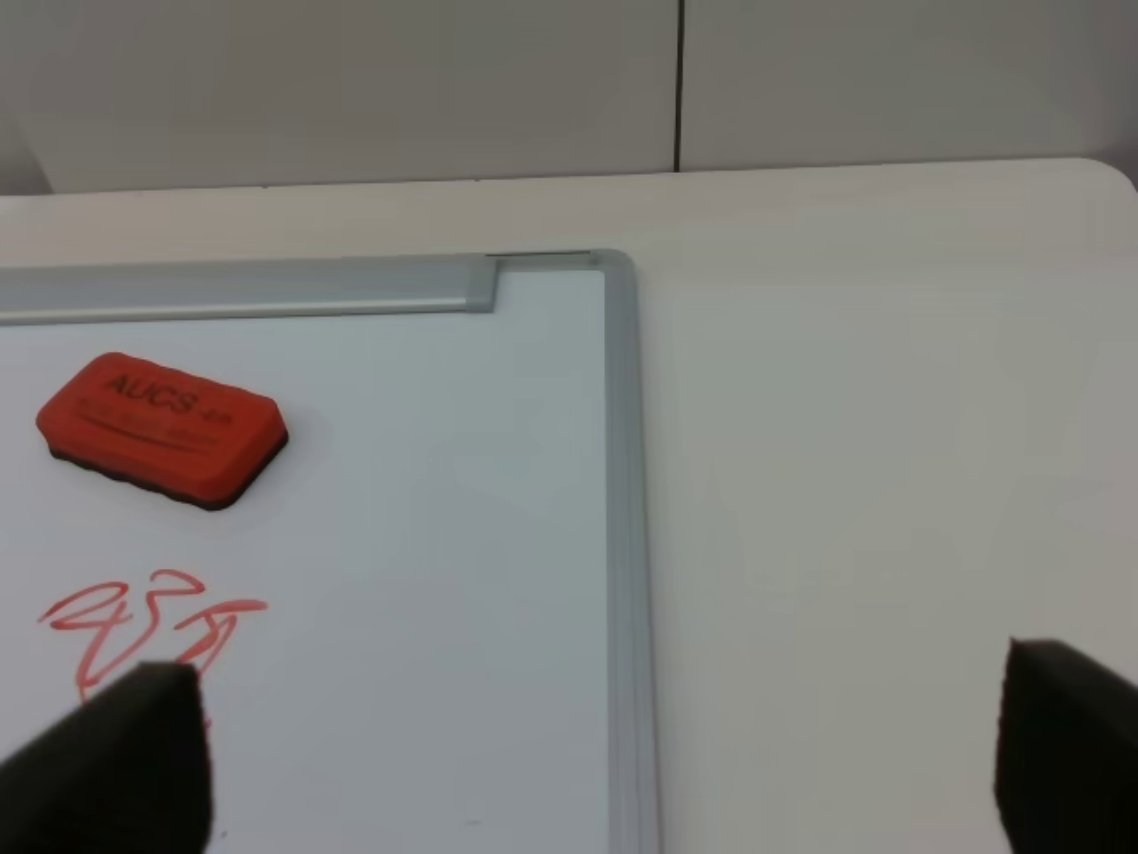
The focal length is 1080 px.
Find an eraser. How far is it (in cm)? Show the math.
Position in the image: (168, 431)
Opposite edges: (53, 397), (268, 462)
Span in pixels = √((268 − 53)² + (462 − 397)²) = 225 px
Real span ≈ 10.6 cm
Distance from the camera = focal length × real span / span in pixels = 1080 × 10.6 / 225 = 50.9 cm
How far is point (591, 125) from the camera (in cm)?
66.7
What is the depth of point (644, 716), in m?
0.41
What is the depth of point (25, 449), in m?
0.51
